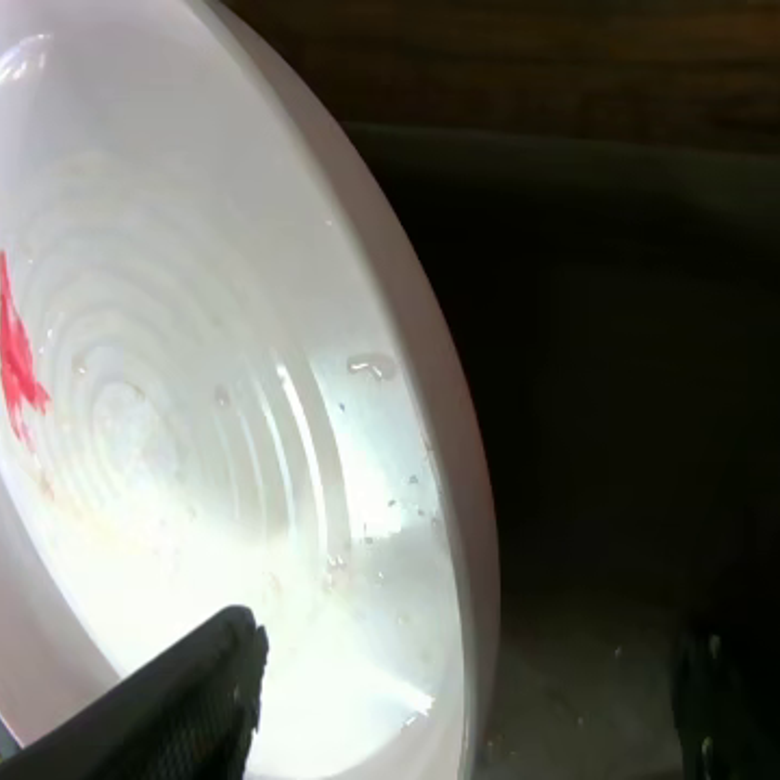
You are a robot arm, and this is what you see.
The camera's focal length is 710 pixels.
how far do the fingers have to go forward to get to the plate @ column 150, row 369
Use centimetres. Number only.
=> 4.9
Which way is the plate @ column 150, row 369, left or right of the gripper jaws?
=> left
